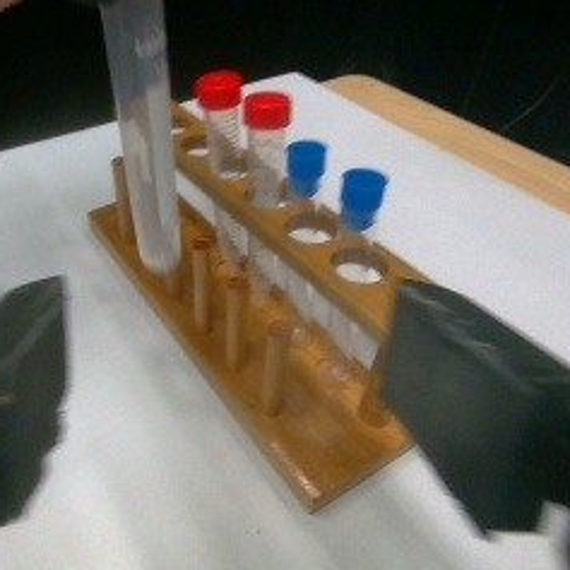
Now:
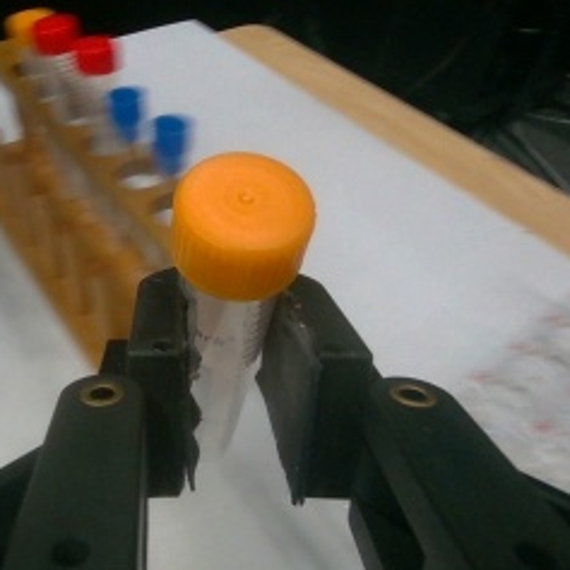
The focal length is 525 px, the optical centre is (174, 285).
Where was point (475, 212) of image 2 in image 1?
out of view
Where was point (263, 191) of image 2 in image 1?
moved
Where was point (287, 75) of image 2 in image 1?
[398, 123]
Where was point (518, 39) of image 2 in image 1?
out of view
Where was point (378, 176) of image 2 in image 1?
[522, 226]
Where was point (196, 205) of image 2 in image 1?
moved
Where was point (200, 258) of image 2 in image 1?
moved
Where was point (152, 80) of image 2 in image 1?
hidden
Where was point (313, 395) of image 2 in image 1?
on the gripper
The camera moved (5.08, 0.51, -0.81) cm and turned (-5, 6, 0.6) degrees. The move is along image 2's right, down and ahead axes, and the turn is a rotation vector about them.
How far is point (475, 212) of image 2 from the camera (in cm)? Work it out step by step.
Match in image 1: out of view, so can't triangulate
Estimated depth ≈ 36.1 cm
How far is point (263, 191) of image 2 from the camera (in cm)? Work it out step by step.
Match in image 1: it moved, so can't triangulate
Estimated depth ≈ 6.3 cm
